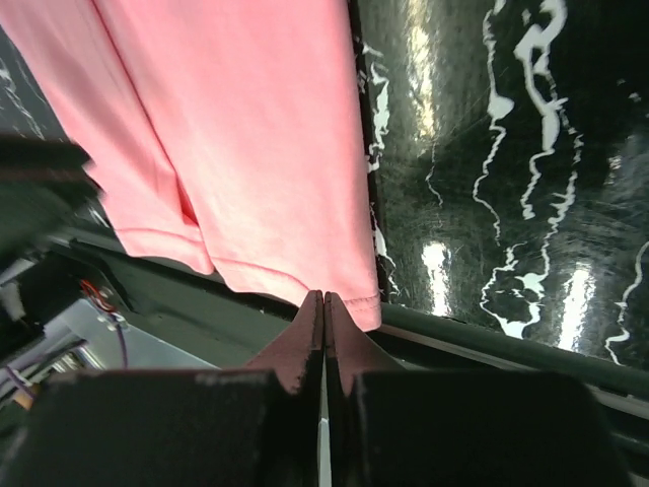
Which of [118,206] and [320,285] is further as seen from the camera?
[118,206]

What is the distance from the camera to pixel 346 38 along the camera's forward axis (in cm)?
12.8

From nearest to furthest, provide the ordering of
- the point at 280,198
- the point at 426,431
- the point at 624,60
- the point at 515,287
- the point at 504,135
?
the point at 426,431 < the point at 624,60 < the point at 504,135 < the point at 515,287 < the point at 280,198

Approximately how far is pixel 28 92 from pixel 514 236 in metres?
0.32

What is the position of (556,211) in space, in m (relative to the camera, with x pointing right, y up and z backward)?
(0.075, 0.012, -0.130)

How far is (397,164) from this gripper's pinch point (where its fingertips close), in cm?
5.8

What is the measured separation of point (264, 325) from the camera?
296mm

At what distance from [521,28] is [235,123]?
0.386 ft

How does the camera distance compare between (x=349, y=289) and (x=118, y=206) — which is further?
(x=118, y=206)

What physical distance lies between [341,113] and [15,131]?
0.33 metres

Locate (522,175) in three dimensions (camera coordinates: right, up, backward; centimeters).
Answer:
(6.3, 2.4, -12.9)

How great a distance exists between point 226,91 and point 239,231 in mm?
83

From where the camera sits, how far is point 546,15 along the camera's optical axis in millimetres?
100

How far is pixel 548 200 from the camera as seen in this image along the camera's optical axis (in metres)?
0.13

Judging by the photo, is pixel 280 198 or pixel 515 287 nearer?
pixel 515 287

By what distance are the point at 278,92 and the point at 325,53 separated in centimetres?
2.8

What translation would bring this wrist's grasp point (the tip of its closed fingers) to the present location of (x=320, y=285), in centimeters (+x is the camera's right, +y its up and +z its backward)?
(-0.2, -0.1, -6.2)

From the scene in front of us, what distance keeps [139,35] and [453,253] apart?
0.548 ft

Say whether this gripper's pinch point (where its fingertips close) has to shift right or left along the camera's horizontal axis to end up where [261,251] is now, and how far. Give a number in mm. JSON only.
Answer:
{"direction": "left", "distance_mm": 37}

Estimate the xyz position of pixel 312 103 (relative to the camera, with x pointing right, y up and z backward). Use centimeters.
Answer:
(-0.6, 5.4, -14.8)

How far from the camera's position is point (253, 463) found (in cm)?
3.2

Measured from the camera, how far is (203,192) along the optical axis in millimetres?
223

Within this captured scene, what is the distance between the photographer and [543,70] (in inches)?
4.25

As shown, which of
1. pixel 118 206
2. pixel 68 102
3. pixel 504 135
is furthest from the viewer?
pixel 118 206

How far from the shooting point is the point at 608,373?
6.39 inches

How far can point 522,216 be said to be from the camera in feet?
0.45

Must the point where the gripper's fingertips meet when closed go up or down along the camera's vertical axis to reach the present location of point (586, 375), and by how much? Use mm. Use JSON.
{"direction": "down", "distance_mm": 36}
